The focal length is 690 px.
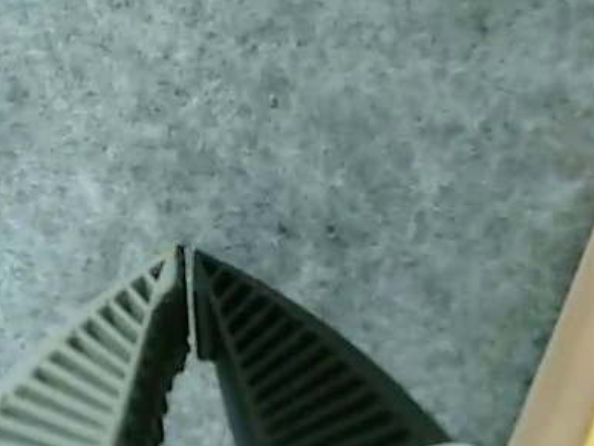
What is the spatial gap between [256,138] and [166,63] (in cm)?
2.5

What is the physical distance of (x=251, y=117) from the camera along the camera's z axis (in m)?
0.146

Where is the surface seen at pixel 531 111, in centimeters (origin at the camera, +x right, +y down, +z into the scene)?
(5.0, -2.4, 15.1)

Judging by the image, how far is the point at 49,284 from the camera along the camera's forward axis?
0.147 m

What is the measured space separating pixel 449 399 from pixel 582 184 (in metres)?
0.055

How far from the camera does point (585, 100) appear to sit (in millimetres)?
152

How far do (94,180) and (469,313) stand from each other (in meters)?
0.087

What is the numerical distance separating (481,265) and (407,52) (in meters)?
0.049

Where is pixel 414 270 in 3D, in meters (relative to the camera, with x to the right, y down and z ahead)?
(0.025, 0.010, 0.154)

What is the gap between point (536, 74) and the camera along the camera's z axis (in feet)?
0.493

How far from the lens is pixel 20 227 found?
0.475 feet

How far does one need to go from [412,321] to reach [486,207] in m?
0.029

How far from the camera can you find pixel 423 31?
0.147 m

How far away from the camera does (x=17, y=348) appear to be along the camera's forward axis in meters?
0.148

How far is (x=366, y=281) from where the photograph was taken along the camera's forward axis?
0.153m

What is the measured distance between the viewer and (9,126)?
0.465ft

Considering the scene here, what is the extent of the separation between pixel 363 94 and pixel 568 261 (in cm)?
5.8

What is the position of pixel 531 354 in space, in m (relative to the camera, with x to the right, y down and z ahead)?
(0.052, 0.029, 0.159)
